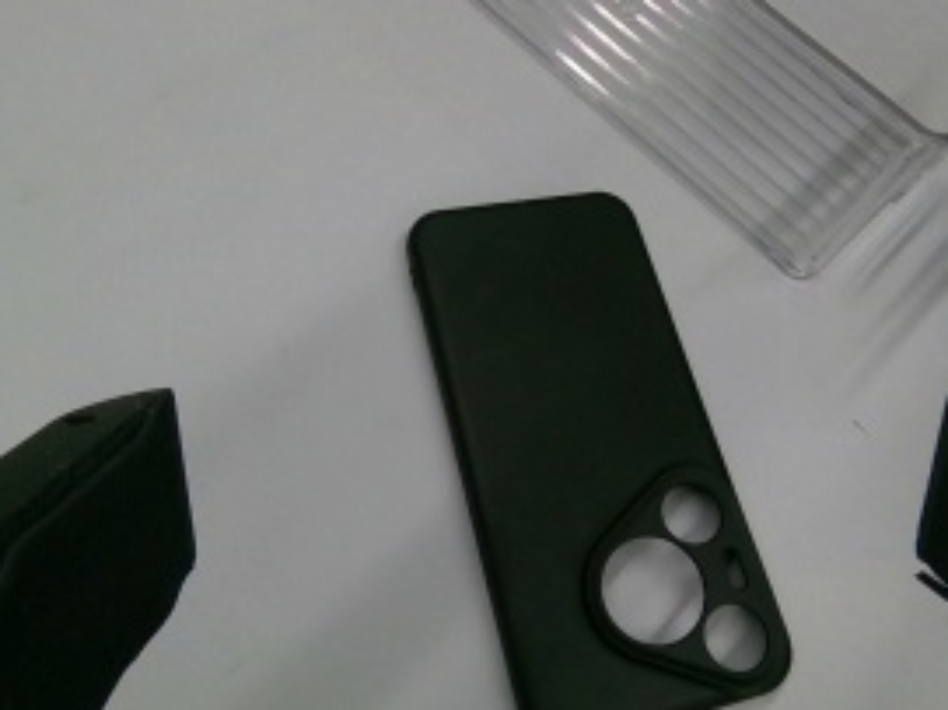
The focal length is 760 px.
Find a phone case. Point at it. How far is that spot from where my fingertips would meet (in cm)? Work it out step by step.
Where the fingertips would meet: pixel (574, 430), depth ≈ 11.2 cm
Phone case: pixel (582, 431), depth ≈ 22.4 cm
Forward = object depth − fingertip depth = 22.4 − 11.2 = 11.2 cm
Right of the fingertips ≈ 1.2 cm
Down from the fingertips ≈ 0.2 cm
Total distance = √(forward² + right² + down²) = √(11.2² + 1.2² + 0.2²) = 11.3 cm
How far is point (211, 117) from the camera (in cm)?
25.7
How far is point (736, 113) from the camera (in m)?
0.291
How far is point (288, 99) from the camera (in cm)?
26.5
